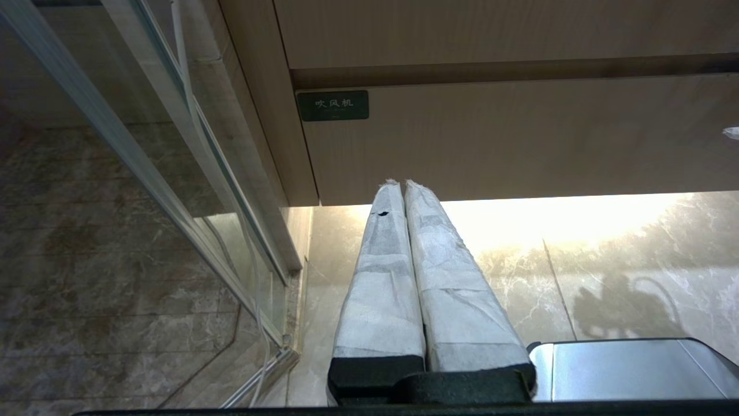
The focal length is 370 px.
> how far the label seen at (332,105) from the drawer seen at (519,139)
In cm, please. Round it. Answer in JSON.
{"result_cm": 31}
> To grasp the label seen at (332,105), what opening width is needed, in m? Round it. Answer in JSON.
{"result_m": 0.05}
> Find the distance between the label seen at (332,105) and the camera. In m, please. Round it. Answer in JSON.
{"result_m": 0.55}
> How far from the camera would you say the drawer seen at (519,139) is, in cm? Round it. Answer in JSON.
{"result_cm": 62}
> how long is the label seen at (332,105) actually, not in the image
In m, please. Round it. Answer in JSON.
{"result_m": 0.10}
